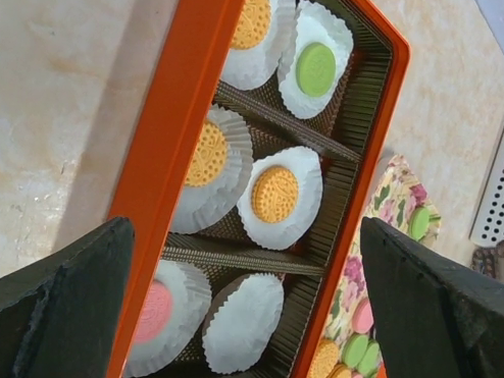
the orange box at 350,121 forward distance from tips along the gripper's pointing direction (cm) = 21
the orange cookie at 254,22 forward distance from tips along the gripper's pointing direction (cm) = 20
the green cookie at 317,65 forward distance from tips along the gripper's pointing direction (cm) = 23
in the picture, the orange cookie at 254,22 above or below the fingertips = above
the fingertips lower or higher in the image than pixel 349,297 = higher
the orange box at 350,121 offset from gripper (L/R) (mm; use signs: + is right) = +97
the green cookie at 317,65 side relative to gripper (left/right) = right
